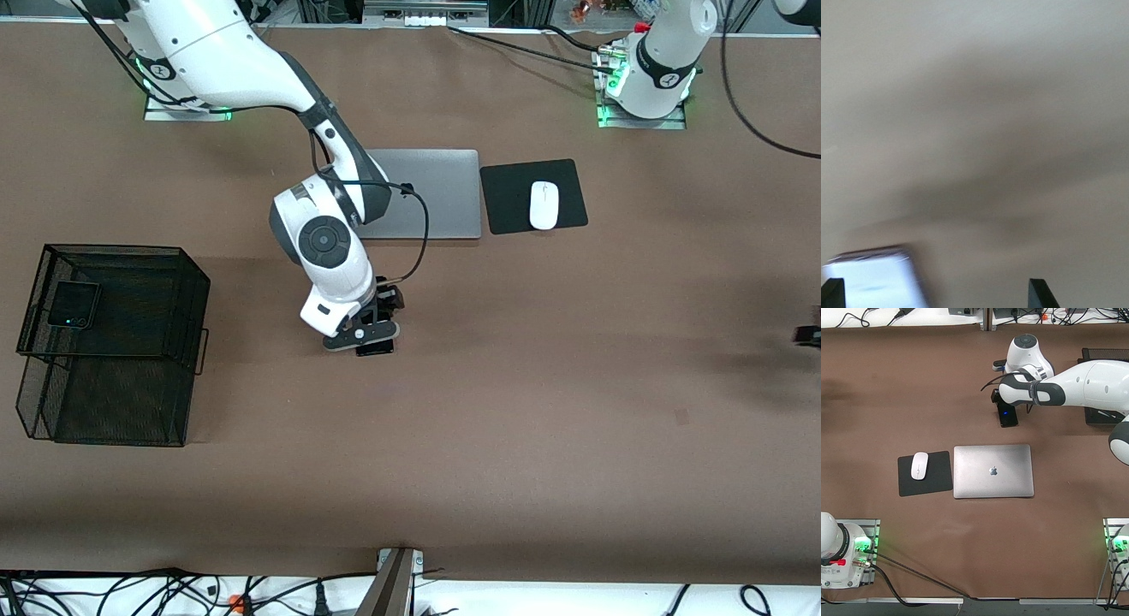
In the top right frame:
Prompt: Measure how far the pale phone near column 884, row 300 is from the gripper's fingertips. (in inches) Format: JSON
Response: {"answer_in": 5.0}

